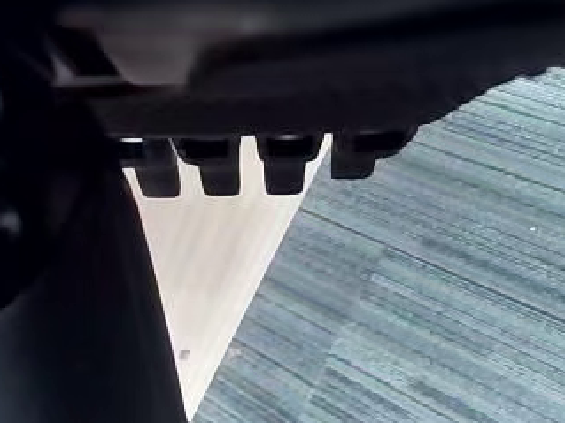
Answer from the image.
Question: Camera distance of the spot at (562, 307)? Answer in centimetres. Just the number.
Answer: 56.1

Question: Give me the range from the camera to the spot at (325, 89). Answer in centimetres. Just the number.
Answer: 6.6

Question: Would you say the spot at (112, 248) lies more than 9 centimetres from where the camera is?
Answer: No.

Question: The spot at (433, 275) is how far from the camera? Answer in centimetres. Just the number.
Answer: 60.3

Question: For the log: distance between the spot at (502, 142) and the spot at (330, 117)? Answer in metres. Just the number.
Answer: 0.589

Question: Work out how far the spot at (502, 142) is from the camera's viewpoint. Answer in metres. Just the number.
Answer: 0.614

